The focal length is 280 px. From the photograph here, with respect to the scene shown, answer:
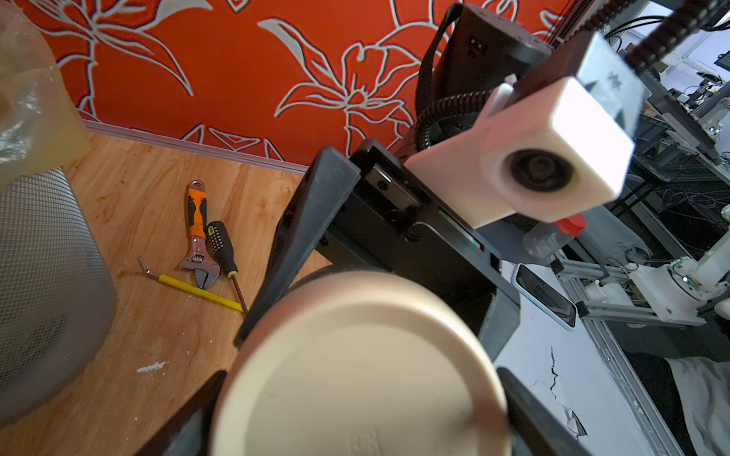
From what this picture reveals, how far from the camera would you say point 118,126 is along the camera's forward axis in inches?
23.85

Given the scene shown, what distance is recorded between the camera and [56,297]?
0.260 meters

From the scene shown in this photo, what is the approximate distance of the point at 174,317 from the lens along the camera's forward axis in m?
0.385

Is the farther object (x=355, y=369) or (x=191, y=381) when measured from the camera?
(x=191, y=381)

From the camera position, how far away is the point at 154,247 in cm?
43.0

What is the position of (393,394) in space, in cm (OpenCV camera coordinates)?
(0.7, 3.8, 7.0)

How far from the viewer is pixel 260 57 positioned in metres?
0.535

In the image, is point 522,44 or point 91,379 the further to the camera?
point 91,379

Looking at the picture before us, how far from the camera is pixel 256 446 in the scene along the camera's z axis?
0.066m

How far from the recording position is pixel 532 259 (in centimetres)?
72.2

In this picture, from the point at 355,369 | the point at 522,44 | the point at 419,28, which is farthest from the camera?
the point at 419,28

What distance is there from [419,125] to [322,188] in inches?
3.41

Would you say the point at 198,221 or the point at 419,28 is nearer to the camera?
the point at 198,221

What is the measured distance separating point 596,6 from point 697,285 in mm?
733

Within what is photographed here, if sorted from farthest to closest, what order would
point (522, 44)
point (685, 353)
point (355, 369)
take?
point (685, 353) → point (522, 44) → point (355, 369)

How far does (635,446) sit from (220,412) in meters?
0.742

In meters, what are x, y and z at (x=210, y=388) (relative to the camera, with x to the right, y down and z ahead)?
(-0.043, 0.042, 0.079)

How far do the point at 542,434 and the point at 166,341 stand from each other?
43.5 cm

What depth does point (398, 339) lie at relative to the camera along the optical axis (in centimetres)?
6.9

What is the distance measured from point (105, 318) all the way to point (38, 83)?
10.84 inches

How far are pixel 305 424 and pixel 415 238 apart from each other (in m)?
0.095

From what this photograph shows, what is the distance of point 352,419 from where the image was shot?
69 millimetres

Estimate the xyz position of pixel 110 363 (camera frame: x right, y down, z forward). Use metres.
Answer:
(-0.301, 0.150, 0.334)
